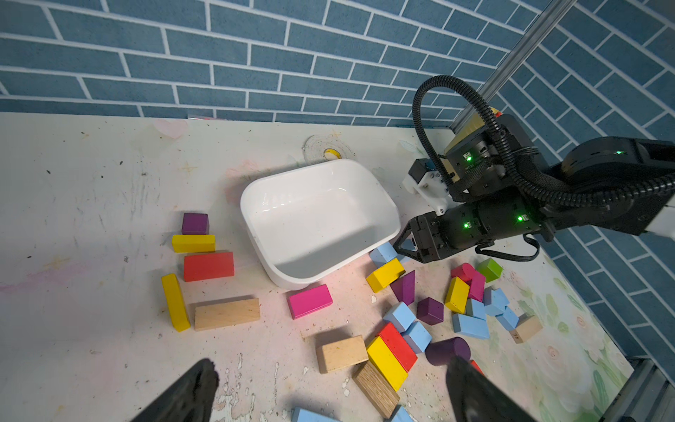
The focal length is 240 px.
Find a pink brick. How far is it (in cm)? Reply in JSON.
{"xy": [310, 301], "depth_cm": 33.2}
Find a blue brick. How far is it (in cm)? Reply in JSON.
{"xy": [233, 22], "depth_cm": 36.7}
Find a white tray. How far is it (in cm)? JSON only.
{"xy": [320, 213], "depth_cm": 42.8}
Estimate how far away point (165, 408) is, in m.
0.068
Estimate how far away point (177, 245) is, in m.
0.310
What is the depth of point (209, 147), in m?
0.424
